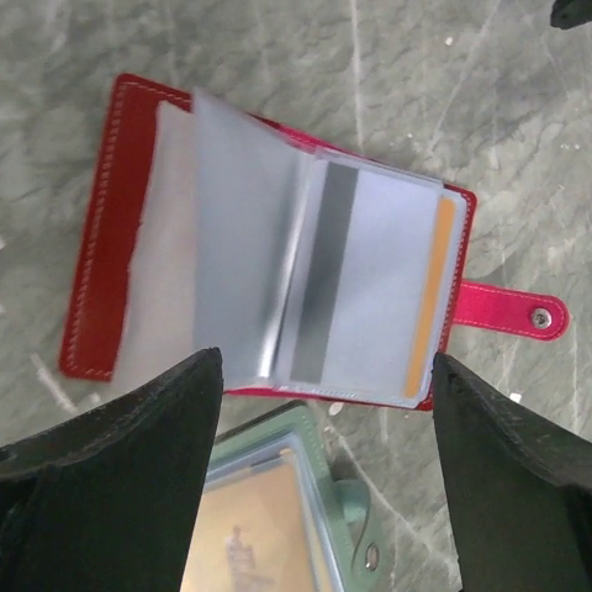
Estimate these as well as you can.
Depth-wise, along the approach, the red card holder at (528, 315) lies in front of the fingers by 7 centimeters.
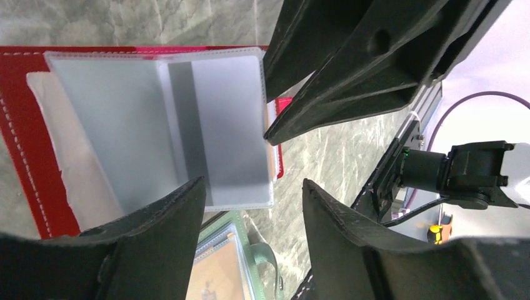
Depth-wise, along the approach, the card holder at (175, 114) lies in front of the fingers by 3 centimeters.
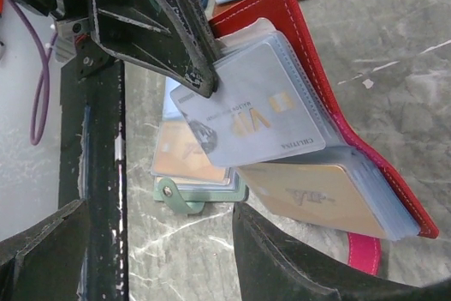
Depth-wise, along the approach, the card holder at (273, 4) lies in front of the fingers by 7 centimeters.
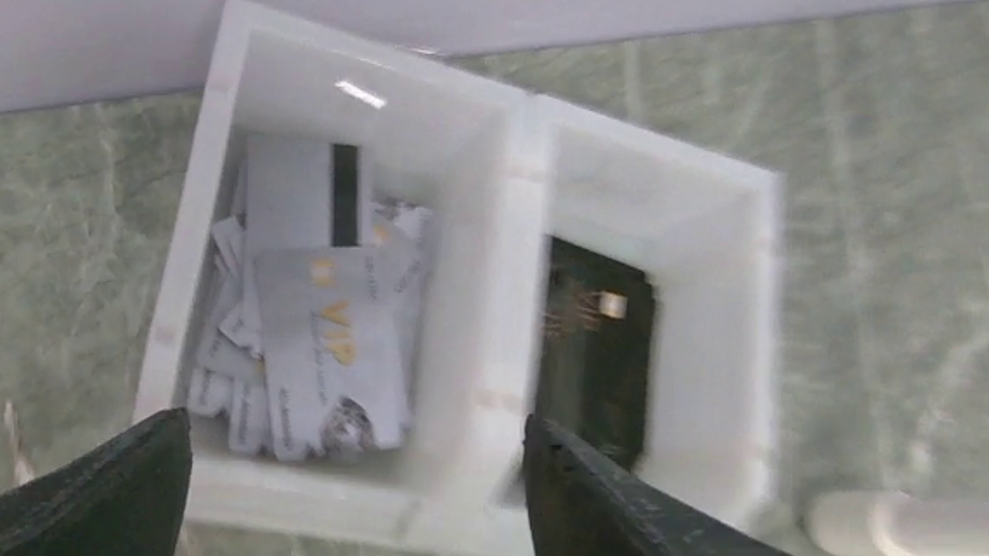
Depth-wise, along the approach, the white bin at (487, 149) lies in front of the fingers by 17 centimeters.
